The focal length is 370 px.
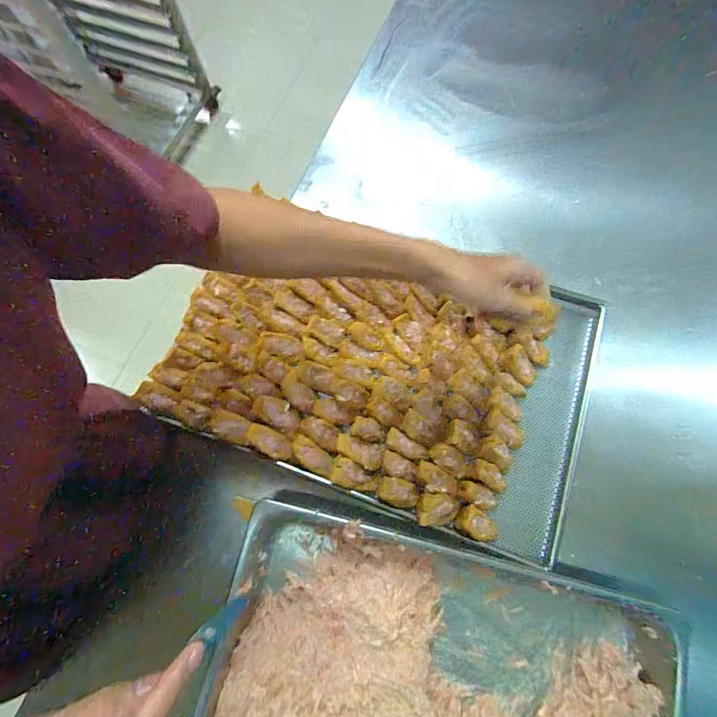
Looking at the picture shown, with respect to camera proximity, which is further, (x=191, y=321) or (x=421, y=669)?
(x=191, y=321)

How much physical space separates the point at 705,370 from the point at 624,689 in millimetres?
484

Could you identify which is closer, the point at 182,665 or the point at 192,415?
the point at 182,665

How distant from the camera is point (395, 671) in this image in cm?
45.0

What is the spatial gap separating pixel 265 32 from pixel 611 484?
77.9cm

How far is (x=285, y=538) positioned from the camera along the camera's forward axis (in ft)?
1.73

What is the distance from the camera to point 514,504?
0.54 m

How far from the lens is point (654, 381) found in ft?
2.10

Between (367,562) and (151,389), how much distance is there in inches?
15.24

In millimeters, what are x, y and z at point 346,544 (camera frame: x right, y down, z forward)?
(-17, 258, 514)

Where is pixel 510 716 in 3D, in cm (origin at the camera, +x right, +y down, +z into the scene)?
(19.1, 44.9, 46.4)

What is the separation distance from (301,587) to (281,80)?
0.63 meters

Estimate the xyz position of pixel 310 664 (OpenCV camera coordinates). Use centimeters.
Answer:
(-6.0, 37.9, 45.9)

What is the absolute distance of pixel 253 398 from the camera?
536 millimetres

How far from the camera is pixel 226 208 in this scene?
349 mm

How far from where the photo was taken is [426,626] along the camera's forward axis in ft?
1.52

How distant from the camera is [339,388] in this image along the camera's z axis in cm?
53.7

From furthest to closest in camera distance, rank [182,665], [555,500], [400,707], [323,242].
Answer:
[555,500]
[400,707]
[323,242]
[182,665]

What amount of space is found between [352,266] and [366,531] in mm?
322

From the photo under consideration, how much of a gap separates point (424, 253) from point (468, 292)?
0.212 ft

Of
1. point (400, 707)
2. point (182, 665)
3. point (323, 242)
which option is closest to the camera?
point (182, 665)

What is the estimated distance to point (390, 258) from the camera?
1.220ft
